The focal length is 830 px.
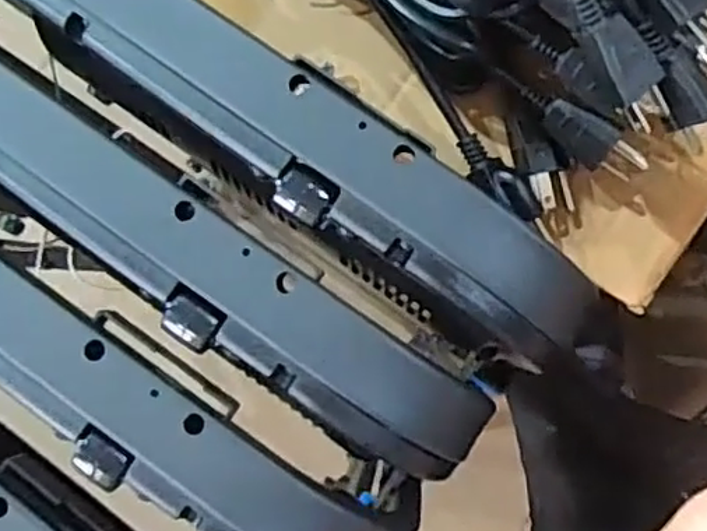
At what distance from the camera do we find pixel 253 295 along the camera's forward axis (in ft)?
1.086

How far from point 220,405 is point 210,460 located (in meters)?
0.023

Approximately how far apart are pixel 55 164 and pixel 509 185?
20.5 centimetres

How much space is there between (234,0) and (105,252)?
0.172 m

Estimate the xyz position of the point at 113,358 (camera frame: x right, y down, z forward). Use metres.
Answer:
(-0.096, 0.036, 0.341)

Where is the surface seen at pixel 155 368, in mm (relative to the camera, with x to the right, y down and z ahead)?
(-80, 40, 347)

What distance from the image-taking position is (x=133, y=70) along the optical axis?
1.082 feet

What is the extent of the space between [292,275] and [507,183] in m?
0.125

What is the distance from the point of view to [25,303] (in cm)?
34.3

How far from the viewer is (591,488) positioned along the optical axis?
0.598 m

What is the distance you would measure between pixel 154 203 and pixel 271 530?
13.9cm

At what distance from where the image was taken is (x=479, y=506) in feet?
4.602

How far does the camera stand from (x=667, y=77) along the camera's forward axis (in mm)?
341

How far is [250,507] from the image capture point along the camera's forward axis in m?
0.346

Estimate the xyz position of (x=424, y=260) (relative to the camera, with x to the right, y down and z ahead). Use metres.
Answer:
(0.027, -0.003, 0.323)

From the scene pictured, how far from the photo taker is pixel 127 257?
1.102 ft

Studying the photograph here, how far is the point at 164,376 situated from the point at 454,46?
0.632 feet

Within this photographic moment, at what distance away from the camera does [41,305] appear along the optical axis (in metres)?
0.342
